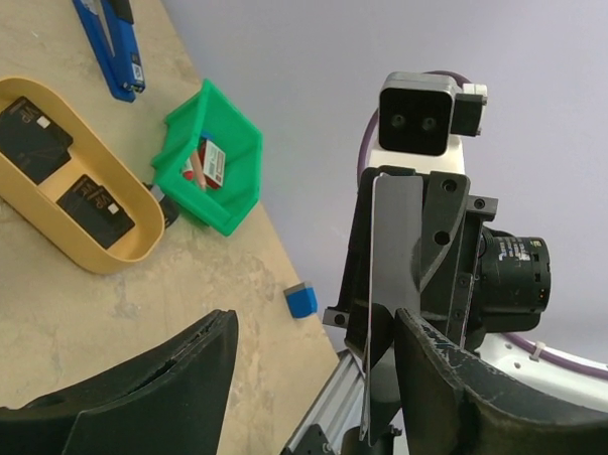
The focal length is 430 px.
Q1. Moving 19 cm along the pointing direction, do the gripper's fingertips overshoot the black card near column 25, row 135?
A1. No.

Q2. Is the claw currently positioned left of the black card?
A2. No.

